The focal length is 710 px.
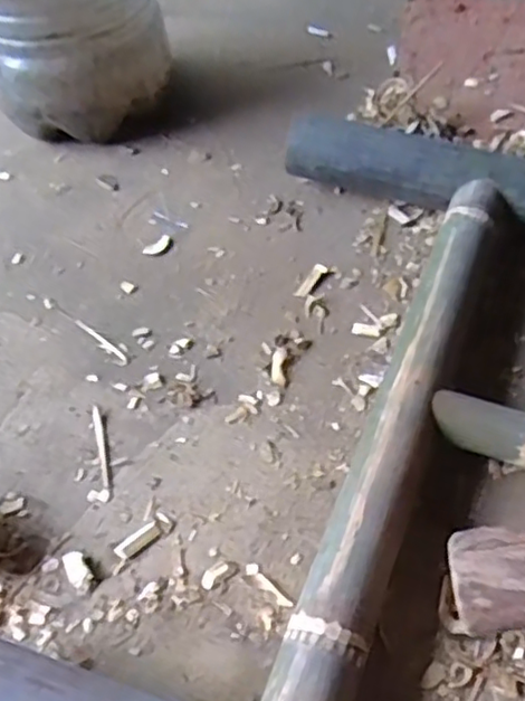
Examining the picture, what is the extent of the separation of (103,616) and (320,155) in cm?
50.0

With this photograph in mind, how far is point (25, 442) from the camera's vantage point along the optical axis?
2.160 ft

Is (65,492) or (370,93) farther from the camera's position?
(370,93)

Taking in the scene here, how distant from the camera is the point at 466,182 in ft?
2.37

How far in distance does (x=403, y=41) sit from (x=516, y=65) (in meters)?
0.18

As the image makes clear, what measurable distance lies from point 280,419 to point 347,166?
295mm

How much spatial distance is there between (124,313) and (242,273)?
130mm

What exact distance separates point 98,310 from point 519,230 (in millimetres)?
444

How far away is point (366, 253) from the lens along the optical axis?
0.76 m

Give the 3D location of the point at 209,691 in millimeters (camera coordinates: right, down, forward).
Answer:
(-37, 245, 517)

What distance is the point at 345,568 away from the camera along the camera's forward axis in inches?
19.57

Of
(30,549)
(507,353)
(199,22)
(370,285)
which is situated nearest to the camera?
(30,549)

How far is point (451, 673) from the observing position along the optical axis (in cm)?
50.3

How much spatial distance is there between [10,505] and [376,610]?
31.9cm

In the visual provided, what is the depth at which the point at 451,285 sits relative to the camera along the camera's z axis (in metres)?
0.64

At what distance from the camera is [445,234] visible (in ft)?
2.30

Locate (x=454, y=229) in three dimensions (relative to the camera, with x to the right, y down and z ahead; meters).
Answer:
(0.189, -0.119, 0.686)

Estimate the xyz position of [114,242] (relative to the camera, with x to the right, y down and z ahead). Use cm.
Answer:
(-16.2, -12.0, 80.6)

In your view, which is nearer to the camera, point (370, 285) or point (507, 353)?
point (507, 353)

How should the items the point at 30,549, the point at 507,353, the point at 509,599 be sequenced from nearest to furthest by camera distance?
the point at 509,599, the point at 30,549, the point at 507,353

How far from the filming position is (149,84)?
875 mm

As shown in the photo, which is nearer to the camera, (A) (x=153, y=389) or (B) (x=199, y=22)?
(A) (x=153, y=389)

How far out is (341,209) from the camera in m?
0.82
